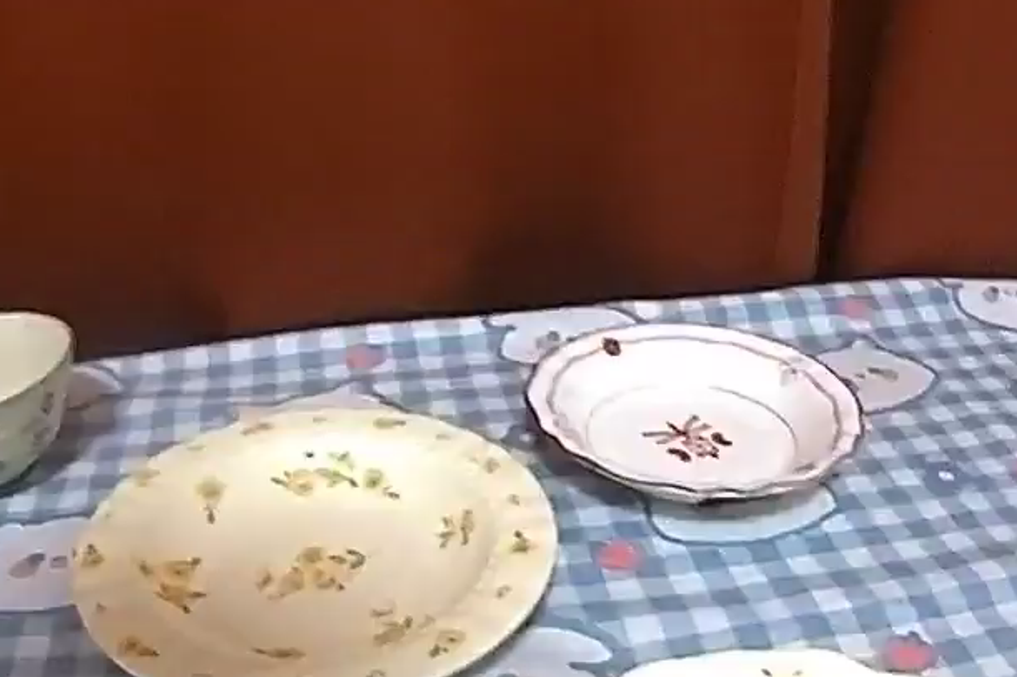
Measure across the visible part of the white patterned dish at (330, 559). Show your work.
Actual span ~ 20.3 cm
Edges: (75, 561), (553, 561)
Span in pixels = 553 - 75 = 478 px
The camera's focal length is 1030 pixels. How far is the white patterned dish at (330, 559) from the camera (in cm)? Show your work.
Depth = focal length * actual span / span in pixels = 1030 * 20.3 / 478 = 43.7 cm
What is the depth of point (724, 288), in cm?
68.8
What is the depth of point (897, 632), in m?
0.412
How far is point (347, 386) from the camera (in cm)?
61.1
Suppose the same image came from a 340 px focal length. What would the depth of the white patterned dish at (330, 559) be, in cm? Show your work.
Depth = focal length * actual span / span in pixels = 340 * 20.3 / 478 = 14.4 cm
